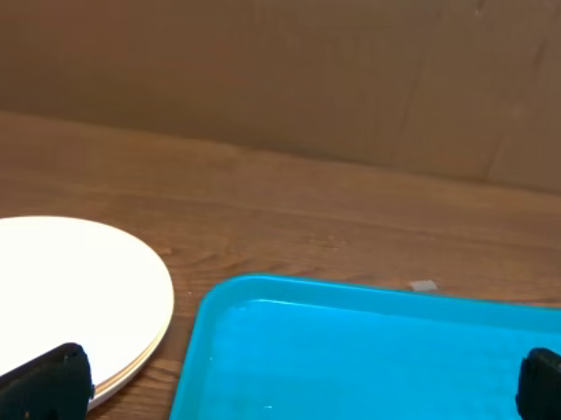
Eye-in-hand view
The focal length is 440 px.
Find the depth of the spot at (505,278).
Depth: 421 mm.

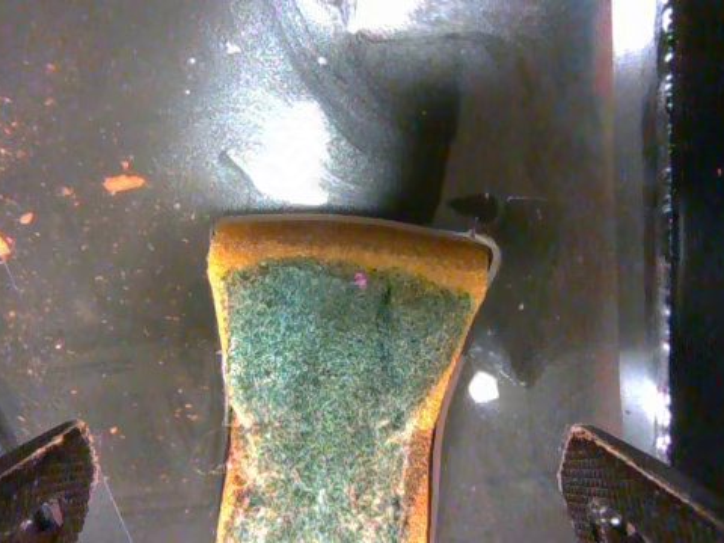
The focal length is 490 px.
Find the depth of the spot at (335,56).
Depth: 97 mm.

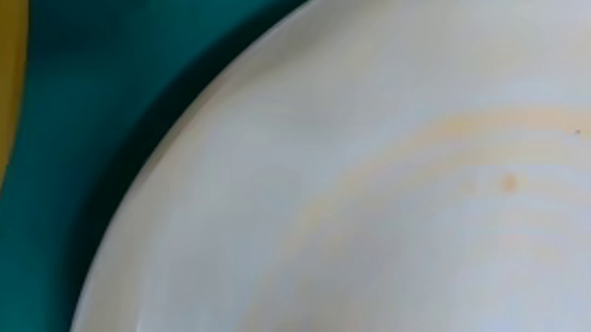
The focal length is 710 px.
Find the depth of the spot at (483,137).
Depth: 152 mm.

